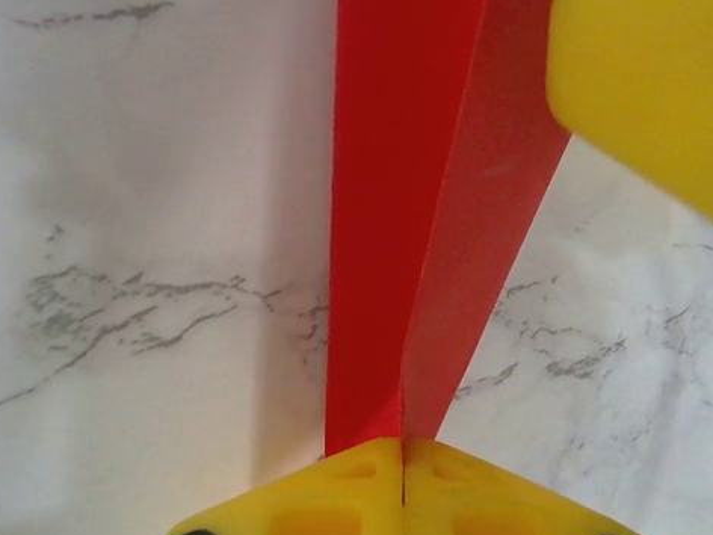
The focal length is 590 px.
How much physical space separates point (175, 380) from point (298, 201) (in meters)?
0.03

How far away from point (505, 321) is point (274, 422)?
5.2 cm

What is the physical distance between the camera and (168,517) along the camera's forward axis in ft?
0.27

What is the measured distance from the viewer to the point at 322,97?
3.77 inches

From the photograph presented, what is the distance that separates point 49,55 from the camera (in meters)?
0.07

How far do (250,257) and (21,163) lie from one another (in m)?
0.03

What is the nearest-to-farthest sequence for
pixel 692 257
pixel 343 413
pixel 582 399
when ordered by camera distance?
pixel 343 413 → pixel 582 399 → pixel 692 257

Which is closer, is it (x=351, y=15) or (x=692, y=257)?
(x=351, y=15)

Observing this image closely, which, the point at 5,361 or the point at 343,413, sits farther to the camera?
the point at 343,413

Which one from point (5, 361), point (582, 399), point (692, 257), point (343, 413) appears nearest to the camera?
point (5, 361)

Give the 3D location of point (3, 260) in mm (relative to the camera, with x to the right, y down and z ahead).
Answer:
(-41, -1, 72)

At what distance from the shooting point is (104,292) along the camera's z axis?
0.08m

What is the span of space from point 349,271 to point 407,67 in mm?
34

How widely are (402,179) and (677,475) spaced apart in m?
0.12

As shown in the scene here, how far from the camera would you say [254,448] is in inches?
3.47

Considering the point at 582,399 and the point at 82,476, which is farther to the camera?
the point at 582,399

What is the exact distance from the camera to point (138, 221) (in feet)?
0.26

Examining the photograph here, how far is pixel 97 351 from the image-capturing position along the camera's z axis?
0.253 ft

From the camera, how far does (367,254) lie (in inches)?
3.78

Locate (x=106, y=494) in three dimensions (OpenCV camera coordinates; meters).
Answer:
(-0.032, 0.029, 0.077)

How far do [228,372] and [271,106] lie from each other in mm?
40

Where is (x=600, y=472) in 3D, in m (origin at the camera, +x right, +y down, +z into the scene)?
(0.058, 0.049, 0.135)

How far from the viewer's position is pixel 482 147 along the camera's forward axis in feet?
0.33
